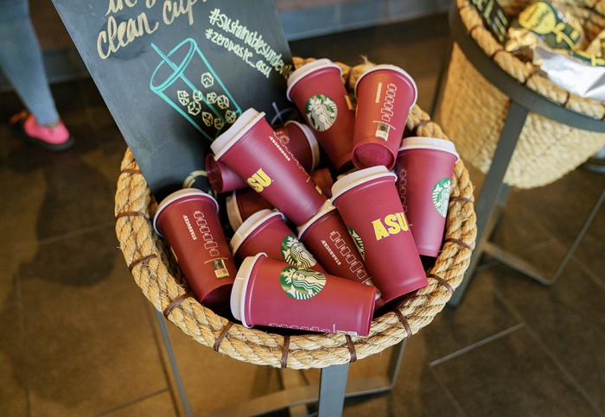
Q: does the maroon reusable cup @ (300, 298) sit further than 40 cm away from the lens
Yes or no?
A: yes
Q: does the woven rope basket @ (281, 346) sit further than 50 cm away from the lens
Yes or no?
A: yes
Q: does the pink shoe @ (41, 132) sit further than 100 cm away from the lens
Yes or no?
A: yes
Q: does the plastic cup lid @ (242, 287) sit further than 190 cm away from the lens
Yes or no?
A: no
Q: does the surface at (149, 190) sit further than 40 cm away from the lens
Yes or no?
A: yes
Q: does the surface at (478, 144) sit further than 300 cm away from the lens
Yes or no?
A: no
